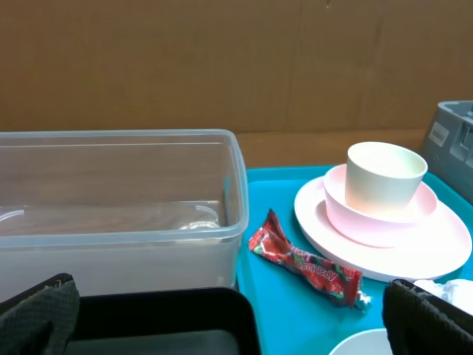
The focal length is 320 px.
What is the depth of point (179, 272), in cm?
24.7
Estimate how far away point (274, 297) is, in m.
0.290
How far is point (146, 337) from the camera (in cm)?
25.5
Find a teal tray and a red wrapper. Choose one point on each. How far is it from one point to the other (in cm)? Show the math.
Teal tray: pixel (304, 325), depth: about 26.5 cm
Red wrapper: pixel (335, 279), depth: about 27.2 cm
Difference across the image: about 4.6 cm
Depth difference = 27.2 - 26.5 = 0.7 cm
Straight-line distance = sqrt(difference across the image^2 + depth difference^2) = sqrt(4.6^2 + 0.7^2) = 4.7 cm
